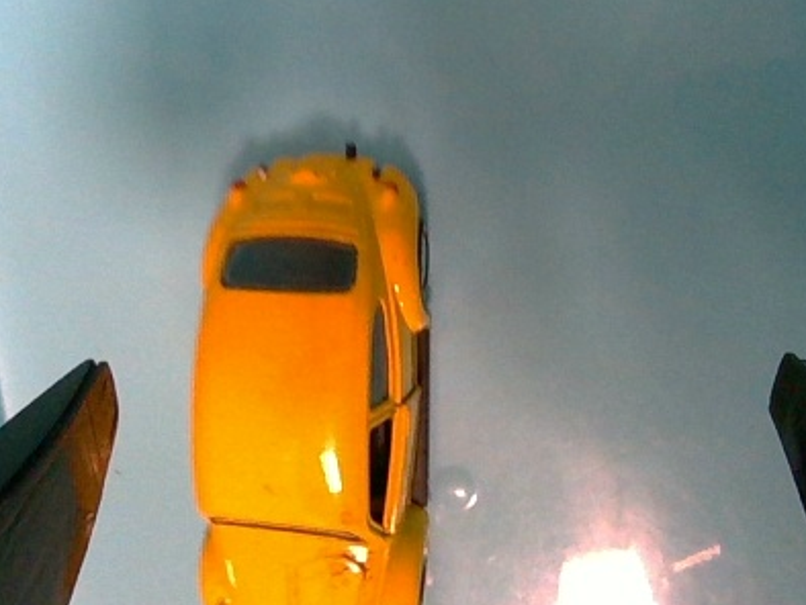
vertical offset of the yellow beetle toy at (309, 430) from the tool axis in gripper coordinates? Down by 38 mm
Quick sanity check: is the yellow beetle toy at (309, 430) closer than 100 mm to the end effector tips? Yes
